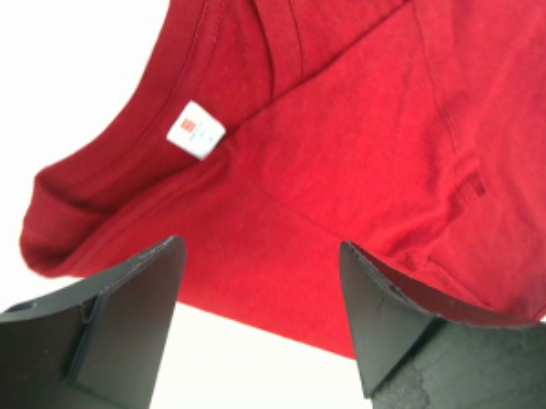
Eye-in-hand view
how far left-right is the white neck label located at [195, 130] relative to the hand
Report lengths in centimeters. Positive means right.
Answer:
-3.9
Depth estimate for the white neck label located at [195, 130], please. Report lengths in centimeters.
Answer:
18.9
